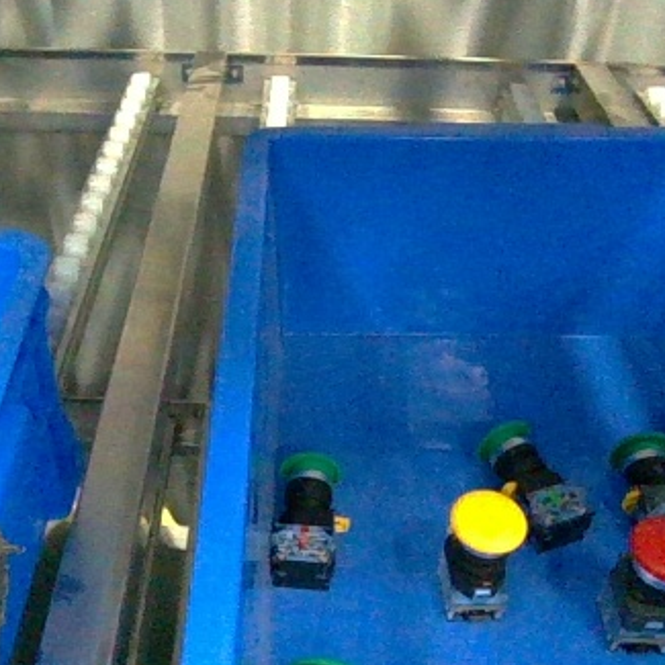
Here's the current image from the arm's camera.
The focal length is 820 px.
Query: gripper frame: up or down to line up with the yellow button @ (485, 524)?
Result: Move the gripper down.
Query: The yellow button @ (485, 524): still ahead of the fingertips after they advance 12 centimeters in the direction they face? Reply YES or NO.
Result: YES
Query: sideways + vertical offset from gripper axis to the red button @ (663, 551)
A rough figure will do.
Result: The gripper should go 19 centimeters to the right and 20 centimeters down.
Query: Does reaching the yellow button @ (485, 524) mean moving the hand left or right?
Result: Easy: right.
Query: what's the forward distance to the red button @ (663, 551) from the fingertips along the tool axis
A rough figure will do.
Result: About 22 centimeters, forward only.
